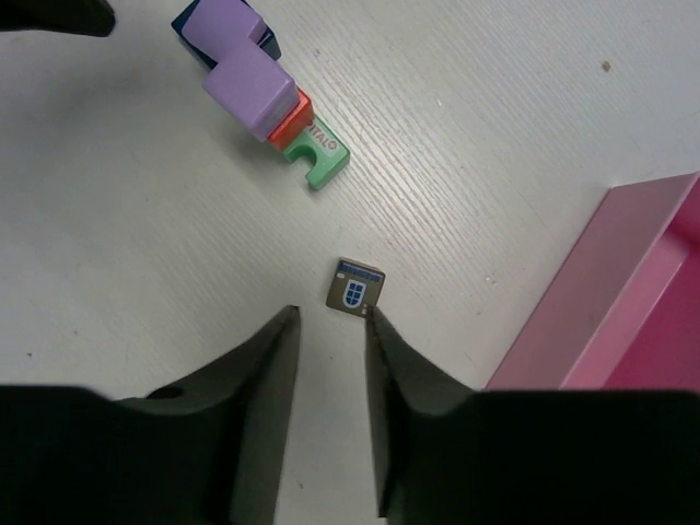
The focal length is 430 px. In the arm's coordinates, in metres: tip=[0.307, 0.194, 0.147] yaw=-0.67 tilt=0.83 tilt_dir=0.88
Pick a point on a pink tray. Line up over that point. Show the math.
Pink tray: at (638, 316)
Spot straight below the gripper: (335, 287)
Offset right in the image ~ 0.205 m
Offset up in the image ~ -0.020 m
Image right, in the arm's axes = (cos(yaw), sin(yaw)) = (cos(-0.67), sin(-0.67)) = (0.784, -0.621)
Image up, in the arm's axes = (-sin(yaw), cos(yaw)) = (0.621, 0.784)
Move = offset right * image right + offset up * image up = 0.205 * (0.784, -0.621) + (-0.020) * (0.621, 0.784) = (0.148, -0.143) m
Goal = tip + move = (0.307, 0.194) + (0.148, -0.143) = (0.455, 0.051) m
Distance to move = sqrt(0.148**2 + (-0.143)**2) = 0.206 m
Lined up to begin with (within 0.02 m)? 0.206 >= 0.02, so no
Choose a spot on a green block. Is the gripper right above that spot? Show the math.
Green block: at (317, 142)
Spot straight below the gripper: (335, 287)
Offset right in the image ~ -0.011 m
Offset up in the image ~ 0.085 m
Image right, in the arm's axes = (cos(yaw), sin(yaw)) = (cos(-0.67), sin(-0.67)) = (0.784, -0.621)
Image up, in the arm's axes = (-sin(yaw), cos(yaw)) = (0.621, 0.784)
Move = offset right * image right + offset up * image up = -0.011 * (0.784, -0.621) + 0.085 * (0.621, 0.784) = (0.044, 0.073) m
Goal = tip + move = (0.307, 0.194) + (0.044, 0.073) = (0.351, 0.267) m
Distance to move = sqrt(0.044**2 + 0.073**2) = 0.085 m
Lined up (within 0.02 m)? 0.085 >= 0.02, so no
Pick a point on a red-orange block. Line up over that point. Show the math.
Red-orange block: at (300, 117)
Spot straight below the gripper: (335, 287)
Offset right in the image ~ -0.019 m
Offset up in the image ~ 0.092 m
Image right, in the arm's axes = (cos(yaw), sin(yaw)) = (cos(-0.67), sin(-0.67)) = (0.784, -0.621)
Image up, in the arm's axes = (-sin(yaw), cos(yaw)) = (0.621, 0.784)
Move = offset right * image right + offset up * image up = -0.019 * (0.784, -0.621) + 0.092 * (0.621, 0.784) = (0.042, 0.084) m
Goal = tip + move = (0.307, 0.194) + (0.042, 0.084) = (0.349, 0.278) m
Distance to move = sqrt(0.042**2 + 0.084**2) = 0.094 m
Lined up to begin with (within 0.02 m)? 0.094 >= 0.02, so no
